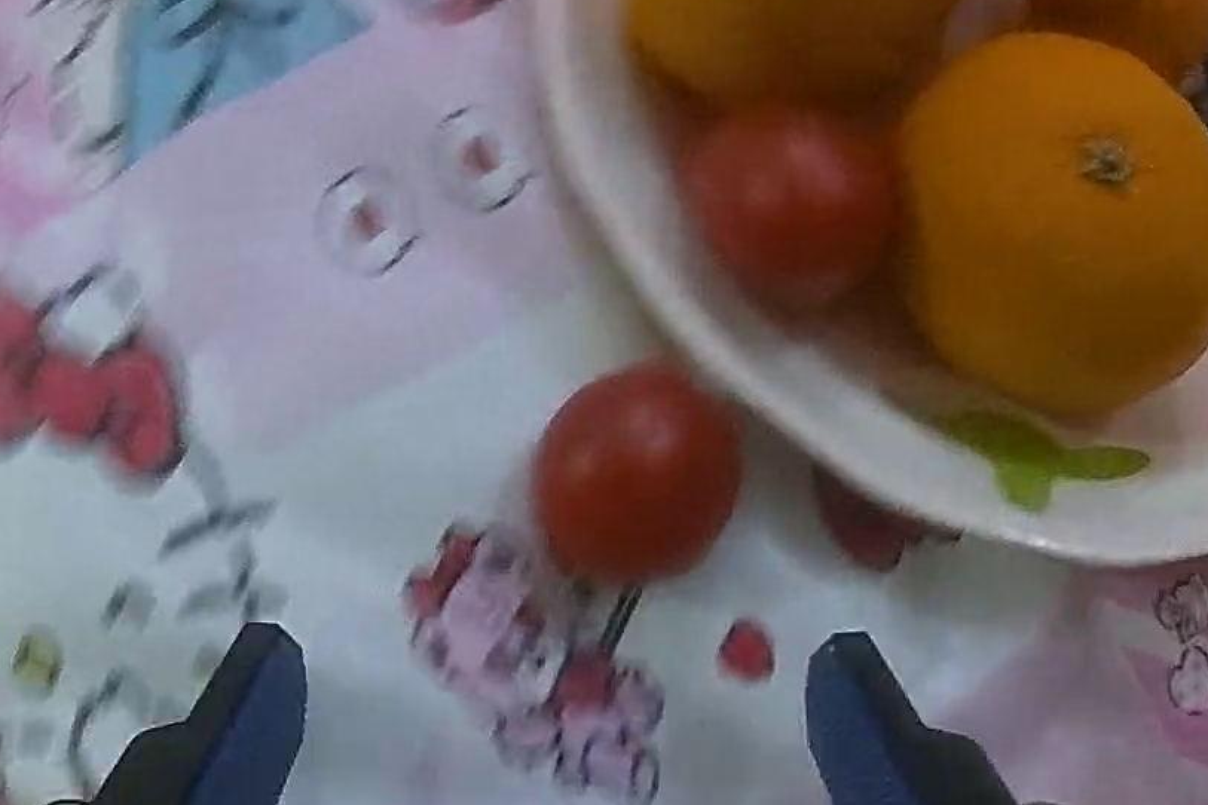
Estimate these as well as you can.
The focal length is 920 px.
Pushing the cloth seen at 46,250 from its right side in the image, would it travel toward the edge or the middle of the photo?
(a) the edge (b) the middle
a

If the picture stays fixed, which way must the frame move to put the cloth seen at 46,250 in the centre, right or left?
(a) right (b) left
b

